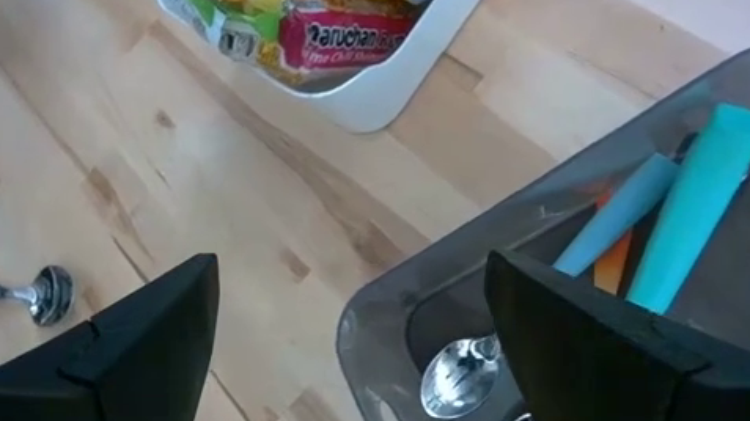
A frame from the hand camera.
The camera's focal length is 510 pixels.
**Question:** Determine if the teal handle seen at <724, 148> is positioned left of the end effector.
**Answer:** No

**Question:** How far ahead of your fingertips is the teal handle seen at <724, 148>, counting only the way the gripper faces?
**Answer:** 3.5 inches

